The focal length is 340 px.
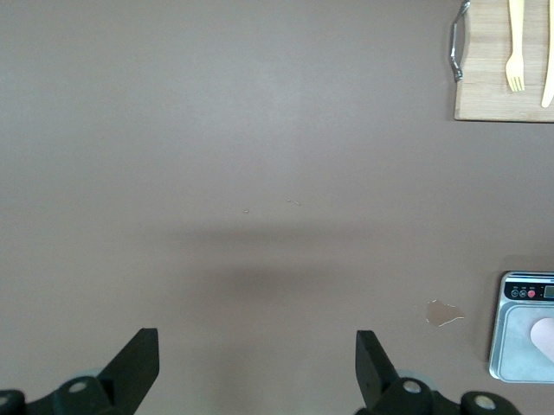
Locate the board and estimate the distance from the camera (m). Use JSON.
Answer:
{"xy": [489, 78], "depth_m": 0.526}

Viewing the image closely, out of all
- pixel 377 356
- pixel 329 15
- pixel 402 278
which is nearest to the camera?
pixel 377 356

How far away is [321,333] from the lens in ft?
1.984

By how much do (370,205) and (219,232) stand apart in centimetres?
25.9

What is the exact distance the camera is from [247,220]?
1.864 feet

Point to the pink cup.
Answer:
[545,337]

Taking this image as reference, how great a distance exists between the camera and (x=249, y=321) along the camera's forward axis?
59.9 cm

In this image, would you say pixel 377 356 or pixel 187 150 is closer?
pixel 377 356

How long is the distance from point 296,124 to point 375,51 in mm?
168

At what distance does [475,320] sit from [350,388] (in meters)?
0.262

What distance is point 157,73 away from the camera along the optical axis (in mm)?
526

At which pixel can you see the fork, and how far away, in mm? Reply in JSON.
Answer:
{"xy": [515, 48], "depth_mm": 514}

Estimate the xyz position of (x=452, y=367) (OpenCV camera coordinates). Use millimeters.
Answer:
(322, 292, 620)

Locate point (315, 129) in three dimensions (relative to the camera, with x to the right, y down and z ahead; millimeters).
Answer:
(58, -133, 544)

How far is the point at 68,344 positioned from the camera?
600 millimetres

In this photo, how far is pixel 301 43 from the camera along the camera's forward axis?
1.711 feet

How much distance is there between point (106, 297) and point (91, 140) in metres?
0.272

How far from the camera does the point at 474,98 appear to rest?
532mm

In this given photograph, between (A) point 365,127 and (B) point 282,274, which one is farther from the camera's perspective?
(B) point 282,274

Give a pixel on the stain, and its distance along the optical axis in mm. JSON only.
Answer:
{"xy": [444, 313], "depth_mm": 602}

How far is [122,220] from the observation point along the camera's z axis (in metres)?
0.565

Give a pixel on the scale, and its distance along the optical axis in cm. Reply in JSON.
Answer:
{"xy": [519, 334], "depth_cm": 57.3}
